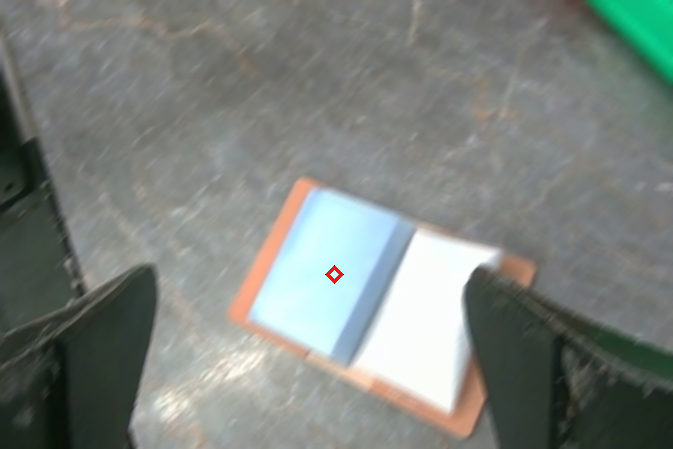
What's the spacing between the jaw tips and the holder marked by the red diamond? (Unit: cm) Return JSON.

{"value_cm": 18.6}

